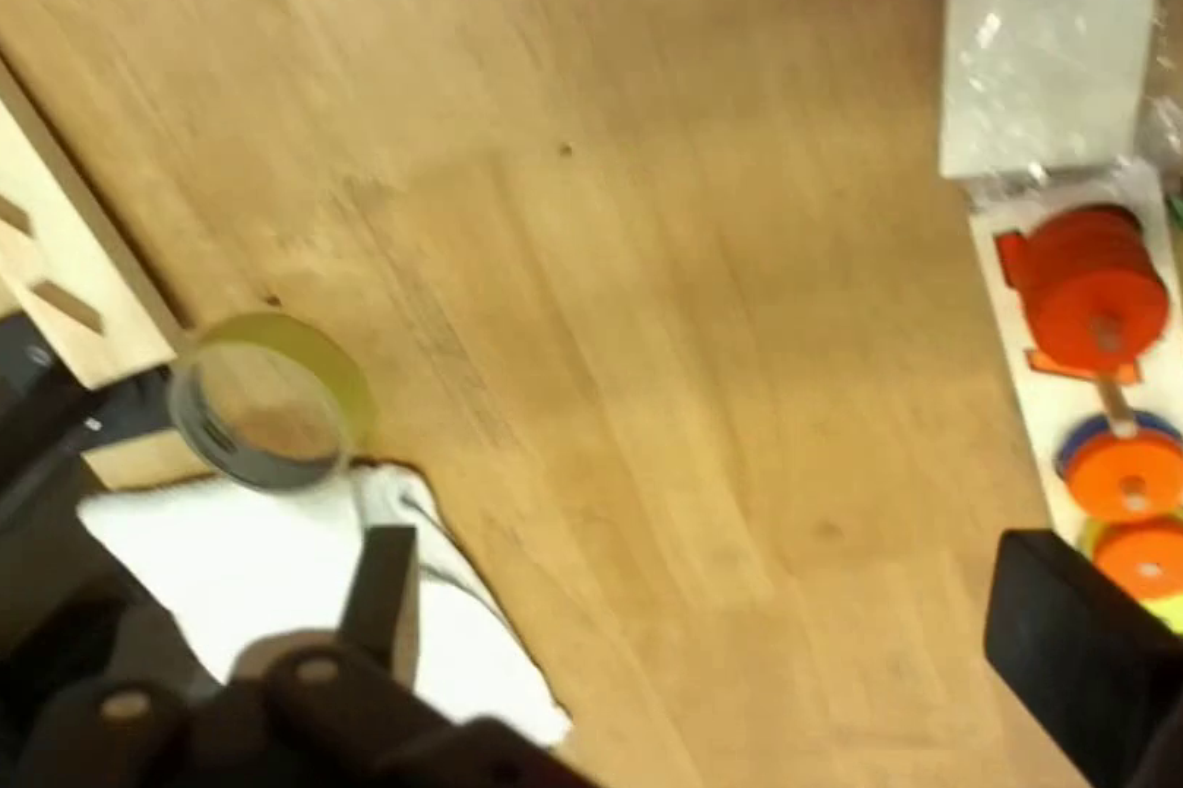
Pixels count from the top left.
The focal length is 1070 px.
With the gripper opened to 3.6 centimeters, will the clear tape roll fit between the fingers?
No
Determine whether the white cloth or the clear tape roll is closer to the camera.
The clear tape roll
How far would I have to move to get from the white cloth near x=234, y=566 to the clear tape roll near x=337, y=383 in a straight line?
13.5 centimeters
